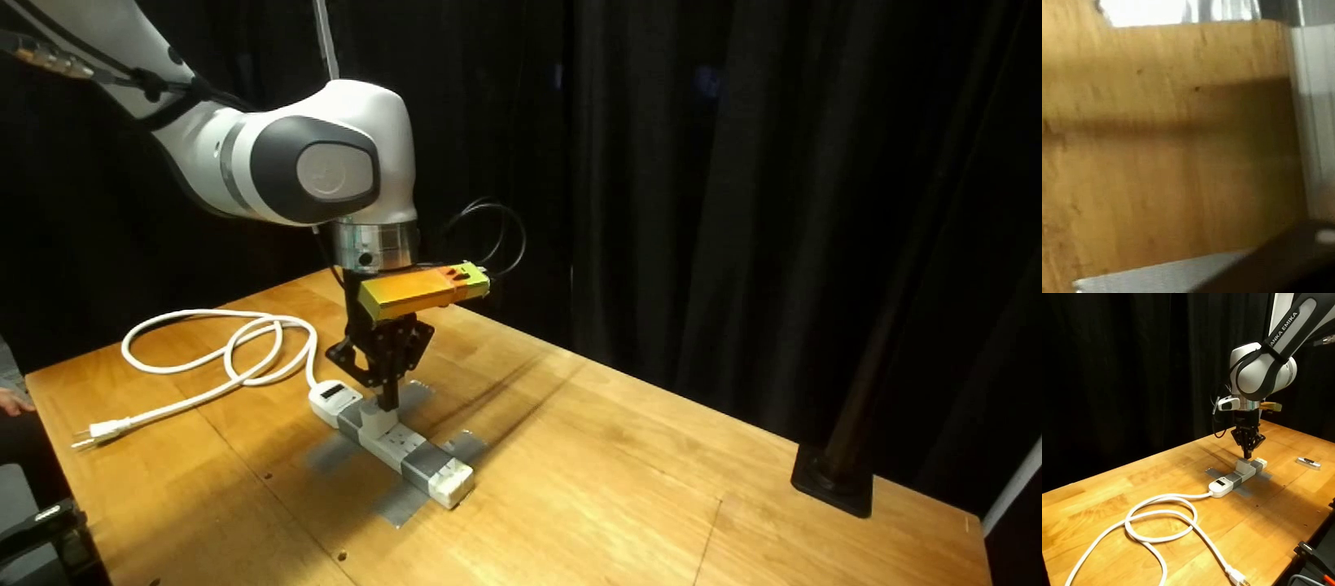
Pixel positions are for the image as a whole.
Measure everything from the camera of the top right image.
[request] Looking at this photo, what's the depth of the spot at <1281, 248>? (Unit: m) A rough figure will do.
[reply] The spot at <1281, 248> sits about 0.11 metres away.
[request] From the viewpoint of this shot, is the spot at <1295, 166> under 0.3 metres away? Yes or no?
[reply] Yes
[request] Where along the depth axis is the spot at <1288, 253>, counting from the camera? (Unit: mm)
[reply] 112 millimetres from the camera.
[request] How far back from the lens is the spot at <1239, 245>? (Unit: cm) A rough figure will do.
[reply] About 25 centimetres from the camera.
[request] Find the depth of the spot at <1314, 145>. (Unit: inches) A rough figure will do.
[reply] The camera is 8 inches from the spot at <1314, 145>.
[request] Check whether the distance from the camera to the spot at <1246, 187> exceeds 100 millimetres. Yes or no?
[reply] Yes
